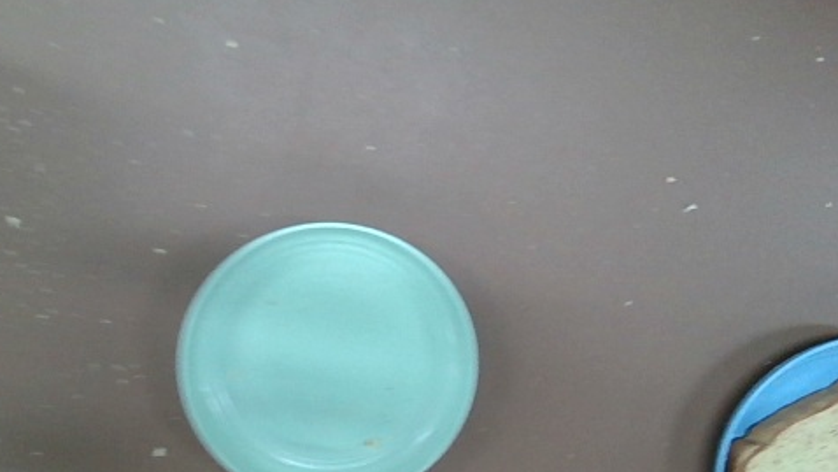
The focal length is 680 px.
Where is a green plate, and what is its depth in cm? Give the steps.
Position in the image: (328, 348)
Opposite edges: (177, 364), (477, 364)
Size in the image = 477 - 177 = 300 px
Actual size ≈ 20.4 cm
Distance from the camera = focal length × actual size / size in the image = 680 × 20.4 / 300 = 46.2 cm
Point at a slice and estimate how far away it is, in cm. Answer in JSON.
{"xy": [816, 469], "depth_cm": 49.0}
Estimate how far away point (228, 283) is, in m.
0.46
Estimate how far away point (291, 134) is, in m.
0.44
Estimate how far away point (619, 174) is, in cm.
45.7
